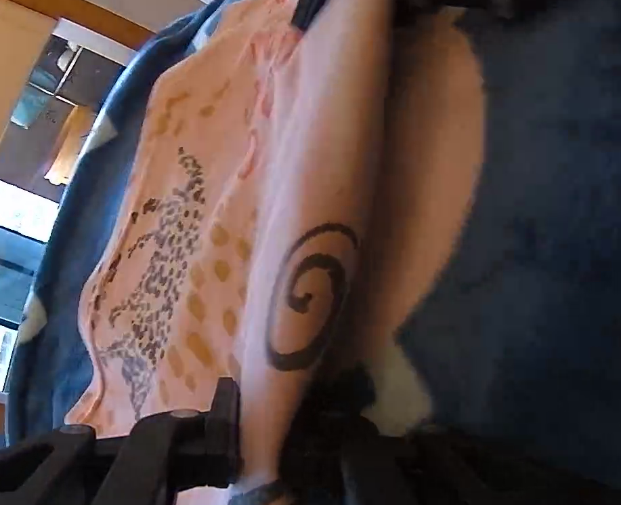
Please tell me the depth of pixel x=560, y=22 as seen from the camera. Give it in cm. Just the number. 11.9
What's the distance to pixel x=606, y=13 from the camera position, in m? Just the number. 0.112
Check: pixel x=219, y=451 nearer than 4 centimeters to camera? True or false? False.
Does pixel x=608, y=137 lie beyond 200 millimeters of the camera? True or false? False.
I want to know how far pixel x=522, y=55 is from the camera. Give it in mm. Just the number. 125
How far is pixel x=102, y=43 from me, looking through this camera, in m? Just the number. 0.419
